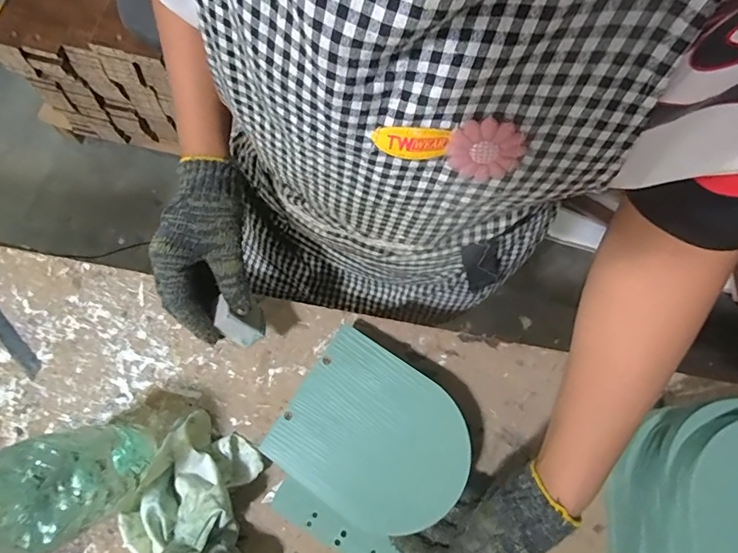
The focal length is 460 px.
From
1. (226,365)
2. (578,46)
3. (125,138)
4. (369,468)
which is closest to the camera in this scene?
(578,46)

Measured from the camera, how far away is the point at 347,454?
43.4 centimetres

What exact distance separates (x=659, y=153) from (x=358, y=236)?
0.813ft

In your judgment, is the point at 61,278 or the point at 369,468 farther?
the point at 61,278

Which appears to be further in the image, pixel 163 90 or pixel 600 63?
pixel 163 90

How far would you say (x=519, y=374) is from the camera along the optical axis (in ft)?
1.630

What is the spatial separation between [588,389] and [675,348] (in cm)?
6.6

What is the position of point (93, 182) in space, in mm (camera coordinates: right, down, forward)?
(-944, -321, 1517)

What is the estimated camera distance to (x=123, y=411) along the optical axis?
46.0 centimetres

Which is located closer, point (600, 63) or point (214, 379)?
point (600, 63)

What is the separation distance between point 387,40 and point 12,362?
50.7 centimetres

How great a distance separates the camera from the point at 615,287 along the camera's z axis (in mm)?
353

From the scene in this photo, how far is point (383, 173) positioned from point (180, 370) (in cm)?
32.7

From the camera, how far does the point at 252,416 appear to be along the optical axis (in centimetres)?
46.5

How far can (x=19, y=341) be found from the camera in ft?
1.538

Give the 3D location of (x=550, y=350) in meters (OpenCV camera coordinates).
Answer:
(0.193, 0.079, 0.499)

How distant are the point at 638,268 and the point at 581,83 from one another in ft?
0.626

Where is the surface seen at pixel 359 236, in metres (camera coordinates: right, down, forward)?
(-0.010, -0.039, 0.441)

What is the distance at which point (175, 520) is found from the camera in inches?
15.82

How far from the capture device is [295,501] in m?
0.435

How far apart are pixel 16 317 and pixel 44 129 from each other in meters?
1.432

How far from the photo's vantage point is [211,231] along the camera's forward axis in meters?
0.381

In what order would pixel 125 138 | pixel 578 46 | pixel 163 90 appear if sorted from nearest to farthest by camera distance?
pixel 578 46
pixel 163 90
pixel 125 138
